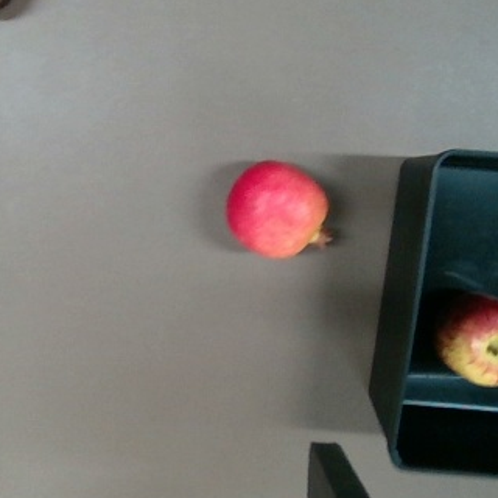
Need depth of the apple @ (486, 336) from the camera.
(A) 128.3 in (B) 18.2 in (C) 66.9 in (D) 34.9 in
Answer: (B)
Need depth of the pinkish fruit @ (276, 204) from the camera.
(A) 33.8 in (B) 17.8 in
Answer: (B)
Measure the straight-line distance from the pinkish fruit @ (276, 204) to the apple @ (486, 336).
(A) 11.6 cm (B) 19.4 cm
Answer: (B)
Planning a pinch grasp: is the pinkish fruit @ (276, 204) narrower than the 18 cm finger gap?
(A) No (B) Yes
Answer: (B)
